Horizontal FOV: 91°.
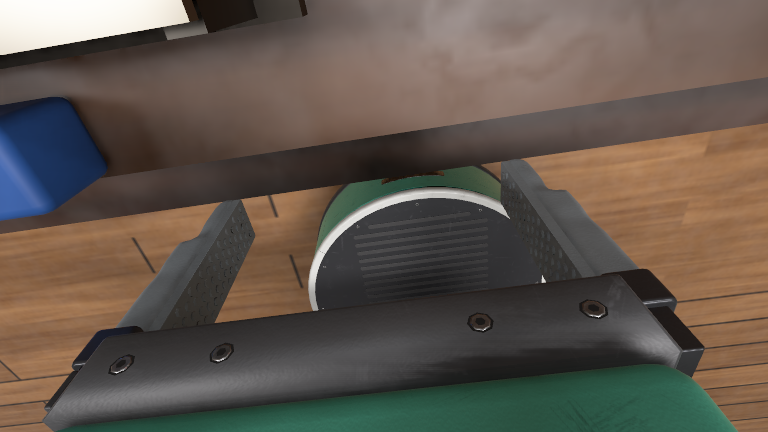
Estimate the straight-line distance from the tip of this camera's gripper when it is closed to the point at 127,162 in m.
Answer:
0.110

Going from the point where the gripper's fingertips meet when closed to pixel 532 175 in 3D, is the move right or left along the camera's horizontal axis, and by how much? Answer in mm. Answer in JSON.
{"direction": "right", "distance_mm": 61}

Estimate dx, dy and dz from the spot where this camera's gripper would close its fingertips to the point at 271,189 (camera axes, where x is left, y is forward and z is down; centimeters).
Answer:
(6.7, 7.8, -1.0)

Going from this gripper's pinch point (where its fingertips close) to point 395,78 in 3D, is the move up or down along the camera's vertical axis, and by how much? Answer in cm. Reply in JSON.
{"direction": "up", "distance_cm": 4.8}

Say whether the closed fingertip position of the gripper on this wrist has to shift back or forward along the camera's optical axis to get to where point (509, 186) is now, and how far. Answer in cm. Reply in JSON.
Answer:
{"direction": "back", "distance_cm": 1.9}

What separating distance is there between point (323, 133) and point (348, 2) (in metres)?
0.051

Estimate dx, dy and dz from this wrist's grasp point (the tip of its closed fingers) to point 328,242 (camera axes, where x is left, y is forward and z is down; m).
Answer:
(0.116, 0.656, 0.065)

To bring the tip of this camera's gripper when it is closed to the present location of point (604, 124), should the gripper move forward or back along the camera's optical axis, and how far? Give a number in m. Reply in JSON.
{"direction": "forward", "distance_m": 0.060}

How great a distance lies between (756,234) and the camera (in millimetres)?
1169

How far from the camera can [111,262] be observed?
1172 mm

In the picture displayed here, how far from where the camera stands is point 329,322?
0.250 ft

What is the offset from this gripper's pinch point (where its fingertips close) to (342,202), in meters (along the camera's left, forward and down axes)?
(0.093, 0.725, -0.025)

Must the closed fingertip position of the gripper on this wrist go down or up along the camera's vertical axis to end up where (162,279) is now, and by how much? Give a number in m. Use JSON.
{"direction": "down", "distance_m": 0.027}

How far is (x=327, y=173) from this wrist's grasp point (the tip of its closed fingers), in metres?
0.082

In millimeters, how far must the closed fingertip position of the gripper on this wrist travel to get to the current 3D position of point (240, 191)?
118

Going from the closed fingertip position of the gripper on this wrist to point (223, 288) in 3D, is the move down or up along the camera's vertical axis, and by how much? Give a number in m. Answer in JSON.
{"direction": "down", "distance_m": 0.033}

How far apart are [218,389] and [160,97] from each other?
5.19 inches

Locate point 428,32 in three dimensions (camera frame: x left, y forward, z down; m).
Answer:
(-0.017, 0.142, -0.069)

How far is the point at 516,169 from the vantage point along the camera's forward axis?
14.7cm

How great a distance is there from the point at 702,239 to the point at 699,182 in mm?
223
